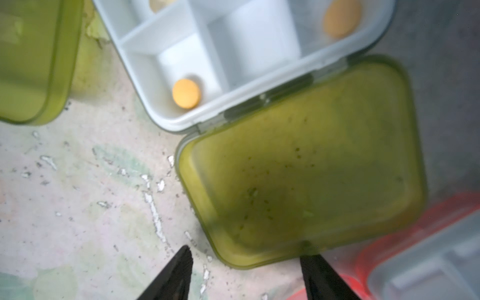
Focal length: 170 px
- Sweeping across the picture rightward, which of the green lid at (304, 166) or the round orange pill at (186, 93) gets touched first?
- The round orange pill
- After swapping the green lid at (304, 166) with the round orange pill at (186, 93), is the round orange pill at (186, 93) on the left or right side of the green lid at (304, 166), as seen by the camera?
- Right
